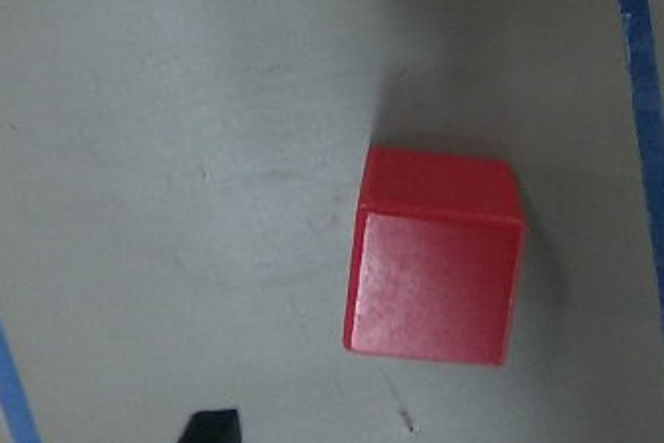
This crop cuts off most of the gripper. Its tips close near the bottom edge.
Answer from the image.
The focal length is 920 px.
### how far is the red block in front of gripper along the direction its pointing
10.3 cm

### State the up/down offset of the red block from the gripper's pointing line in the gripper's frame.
1.0 cm up

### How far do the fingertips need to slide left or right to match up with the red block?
1.4 cm left

